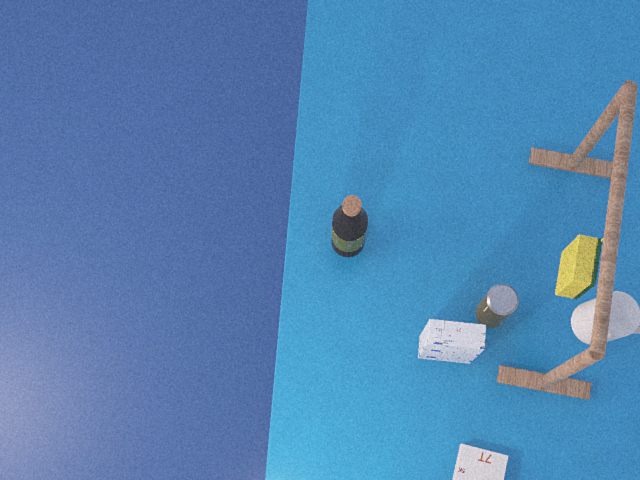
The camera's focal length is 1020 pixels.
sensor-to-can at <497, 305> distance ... 1.68 m
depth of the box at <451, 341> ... 1.63 m
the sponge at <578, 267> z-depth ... 1.52 m
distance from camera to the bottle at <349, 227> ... 1.68 m
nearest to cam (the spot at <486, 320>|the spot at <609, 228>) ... the spot at <609, 228>
